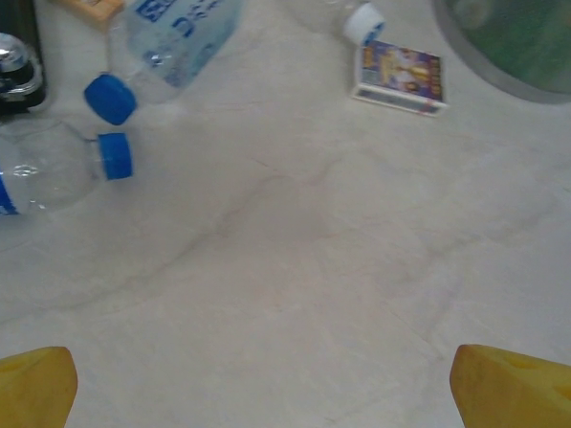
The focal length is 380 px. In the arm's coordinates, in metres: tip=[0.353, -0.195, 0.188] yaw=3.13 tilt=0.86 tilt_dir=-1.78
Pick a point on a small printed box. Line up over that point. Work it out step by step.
Small printed box: at (395, 76)
Going straight down, the gripper lands at: (205, 373)
Offset right in the image ~ 0.155 m
Offset up in the image ~ 0.246 m
Image right, in the arm's axes = (cos(yaw), sin(yaw)) = (cos(3.13), sin(3.13)) = (-1.000, 0.012)
Image up, in the arm's axes = (-sin(yaw), cos(yaw)) = (-0.012, -1.000)
Move = offset right * image right + offset up * image up = 0.155 * (-1.000, 0.012) + 0.246 * (-0.012, -1.000) = (-0.158, -0.244) m
Goal = tip + move = (0.353, -0.195) + (-0.158, -0.244) = (0.195, -0.439) m
Length of the move = sqrt((-0.158)**2 + (-0.244)**2) = 0.291 m
Lined up before the move (within 0.02 m)? 0.291 >= 0.02, so no
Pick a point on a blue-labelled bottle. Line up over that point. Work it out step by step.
Blue-labelled bottle: at (21, 167)
Going straight down, the gripper lands at: (205, 373)
Offset right in the image ~ -0.114 m
Offset up in the image ~ 0.109 m
Image right, in the arm's axes = (cos(yaw), sin(yaw)) = (cos(3.13), sin(3.13)) = (-1.000, 0.012)
Image up, in the arm's axes = (-sin(yaw), cos(yaw)) = (-0.012, -1.000)
Move = offset right * image right + offset up * image up = -0.114 * (-1.000, 0.012) + 0.109 * (-0.012, -1.000) = (0.113, -0.110) m
Goal = tip + move = (0.353, -0.195) + (0.113, -0.110) = (0.466, -0.305) m
Length of the move = sqrt(0.113**2 + (-0.110)**2) = 0.158 m
Lined up before the move (within 0.02 m)? 0.158 >= 0.02, so no
